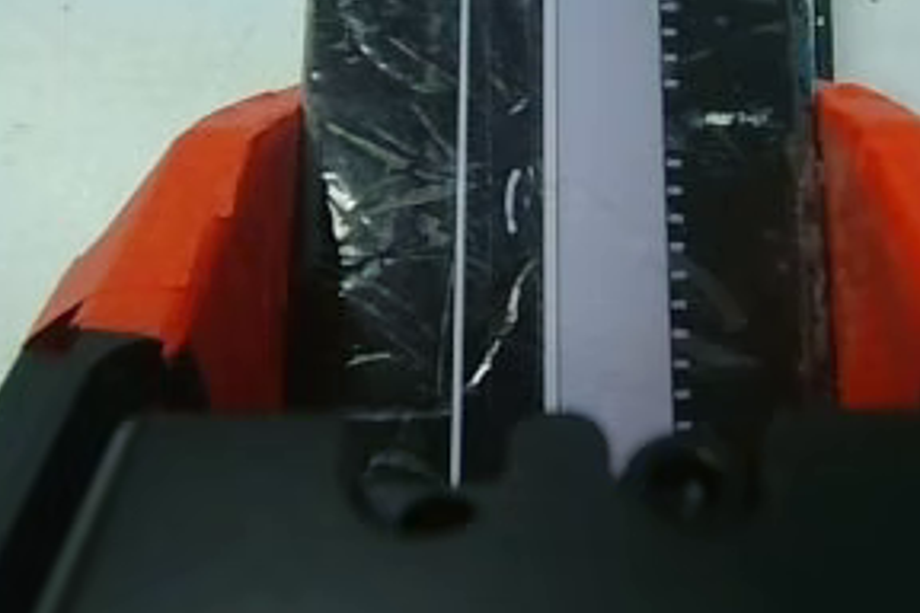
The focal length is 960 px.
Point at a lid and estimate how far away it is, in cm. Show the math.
Pixel: (557, 7)
Edge pixels: (305, 103), (809, 103)
Size in the image = 809 - 305 = 504 px
Real size: about 5.9 cm
Depth = focal length * real size / size in the image = 960 * 5.9 / 504 = 11.2 cm
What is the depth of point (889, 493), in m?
0.055
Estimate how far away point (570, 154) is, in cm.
10.9
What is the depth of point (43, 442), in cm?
6.8
